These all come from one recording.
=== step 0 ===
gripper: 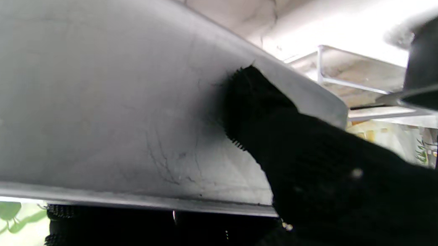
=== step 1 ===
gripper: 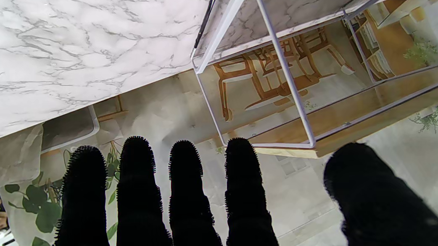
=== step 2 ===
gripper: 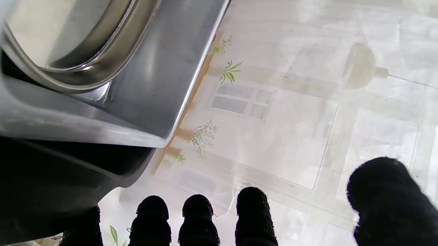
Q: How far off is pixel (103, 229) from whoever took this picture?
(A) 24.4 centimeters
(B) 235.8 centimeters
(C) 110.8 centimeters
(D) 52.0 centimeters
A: (D) 52.0 centimeters
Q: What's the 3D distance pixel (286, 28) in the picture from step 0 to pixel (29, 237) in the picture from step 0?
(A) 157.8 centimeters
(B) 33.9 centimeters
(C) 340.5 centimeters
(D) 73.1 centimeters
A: (D) 73.1 centimeters
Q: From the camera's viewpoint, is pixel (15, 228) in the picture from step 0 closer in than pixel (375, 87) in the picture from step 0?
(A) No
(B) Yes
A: (A) No
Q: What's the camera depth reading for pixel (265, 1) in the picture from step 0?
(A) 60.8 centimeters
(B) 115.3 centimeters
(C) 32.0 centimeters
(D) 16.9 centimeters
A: (D) 16.9 centimeters
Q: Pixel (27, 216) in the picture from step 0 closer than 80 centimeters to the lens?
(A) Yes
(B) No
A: (A) Yes
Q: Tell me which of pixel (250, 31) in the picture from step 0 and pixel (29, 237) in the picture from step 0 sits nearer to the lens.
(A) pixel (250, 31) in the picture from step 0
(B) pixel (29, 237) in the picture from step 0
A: (A) pixel (250, 31) in the picture from step 0
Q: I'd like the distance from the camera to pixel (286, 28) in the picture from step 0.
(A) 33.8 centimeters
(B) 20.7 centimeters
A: (B) 20.7 centimeters
